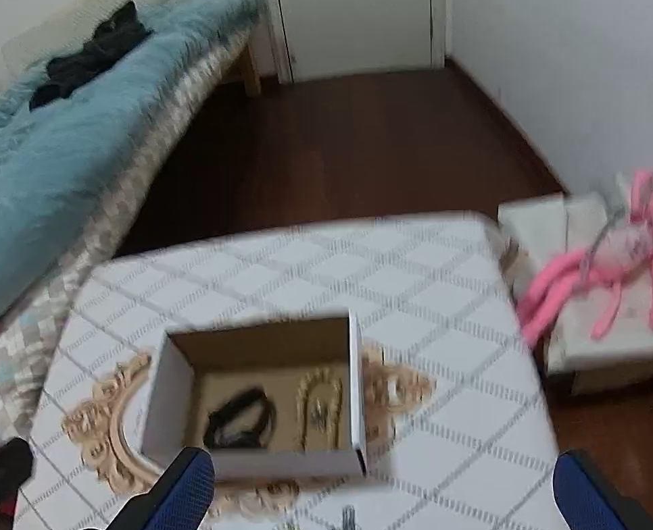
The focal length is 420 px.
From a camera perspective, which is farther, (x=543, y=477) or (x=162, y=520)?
(x=543, y=477)

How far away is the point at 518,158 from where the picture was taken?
138.0cm

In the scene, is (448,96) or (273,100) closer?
(448,96)

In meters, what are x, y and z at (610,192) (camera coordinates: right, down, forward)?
(0.635, -0.193, 0.787)

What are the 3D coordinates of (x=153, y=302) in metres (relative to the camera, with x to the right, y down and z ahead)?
(-0.217, 0.039, 0.490)

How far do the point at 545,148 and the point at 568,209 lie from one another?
0.49 m

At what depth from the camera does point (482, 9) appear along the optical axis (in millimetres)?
1433

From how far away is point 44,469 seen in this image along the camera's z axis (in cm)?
34.5

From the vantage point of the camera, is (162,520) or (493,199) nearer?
(162,520)

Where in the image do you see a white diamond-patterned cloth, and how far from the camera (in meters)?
(453, 347), 0.378 meters

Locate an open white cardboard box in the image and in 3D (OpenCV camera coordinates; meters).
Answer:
(163, 408), at (-0.145, 0.117, 0.327)

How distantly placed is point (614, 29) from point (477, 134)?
868 mm

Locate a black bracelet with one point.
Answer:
(243,418)

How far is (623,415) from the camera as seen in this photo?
66.0cm

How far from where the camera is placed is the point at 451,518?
0.873 feet

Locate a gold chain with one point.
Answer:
(320,404)

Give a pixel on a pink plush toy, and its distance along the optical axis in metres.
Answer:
[609,259], 0.674 metres

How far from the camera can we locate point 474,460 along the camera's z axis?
29.6 cm

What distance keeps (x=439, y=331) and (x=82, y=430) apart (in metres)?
0.40

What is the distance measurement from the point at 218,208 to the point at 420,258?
105.3 centimetres

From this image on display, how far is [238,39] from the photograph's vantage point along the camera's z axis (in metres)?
1.54

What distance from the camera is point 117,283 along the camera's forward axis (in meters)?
0.53
